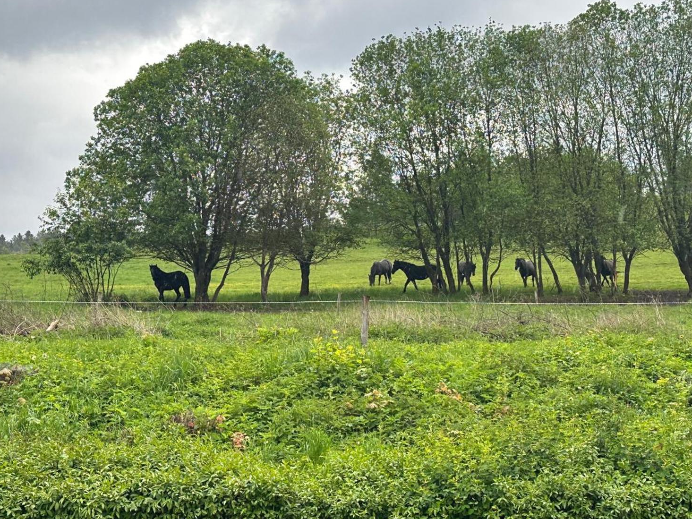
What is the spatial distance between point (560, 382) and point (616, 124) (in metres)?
24.7

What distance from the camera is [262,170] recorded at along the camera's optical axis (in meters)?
31.9

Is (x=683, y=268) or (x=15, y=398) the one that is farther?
(x=683, y=268)

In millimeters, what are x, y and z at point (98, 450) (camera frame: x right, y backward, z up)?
(-2414, -6437, -1869)

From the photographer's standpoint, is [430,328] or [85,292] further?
[85,292]

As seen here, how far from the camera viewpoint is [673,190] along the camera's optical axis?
30601 mm

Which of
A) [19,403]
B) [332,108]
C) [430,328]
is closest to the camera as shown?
[19,403]

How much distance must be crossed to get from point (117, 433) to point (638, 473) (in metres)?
6.13

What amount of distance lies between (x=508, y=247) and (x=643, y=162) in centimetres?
757

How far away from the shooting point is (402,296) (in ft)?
110

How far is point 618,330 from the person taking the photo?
48.2ft

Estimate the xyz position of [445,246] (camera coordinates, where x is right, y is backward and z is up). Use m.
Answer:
(4.95, -32.54, 0.63)

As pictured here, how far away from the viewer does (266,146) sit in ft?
104

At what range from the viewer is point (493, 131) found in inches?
1271

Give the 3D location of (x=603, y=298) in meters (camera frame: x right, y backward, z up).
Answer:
(12.03, -30.09, -1.80)

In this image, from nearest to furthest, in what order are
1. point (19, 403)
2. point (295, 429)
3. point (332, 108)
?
point (295, 429), point (19, 403), point (332, 108)

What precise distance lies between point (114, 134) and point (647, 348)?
26.0m

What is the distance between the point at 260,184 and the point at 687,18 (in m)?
20.7

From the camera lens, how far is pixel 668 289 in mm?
33846

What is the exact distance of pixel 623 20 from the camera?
29810mm

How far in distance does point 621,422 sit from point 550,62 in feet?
90.0

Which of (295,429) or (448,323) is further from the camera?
(448,323)

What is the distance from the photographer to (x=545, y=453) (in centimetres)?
591
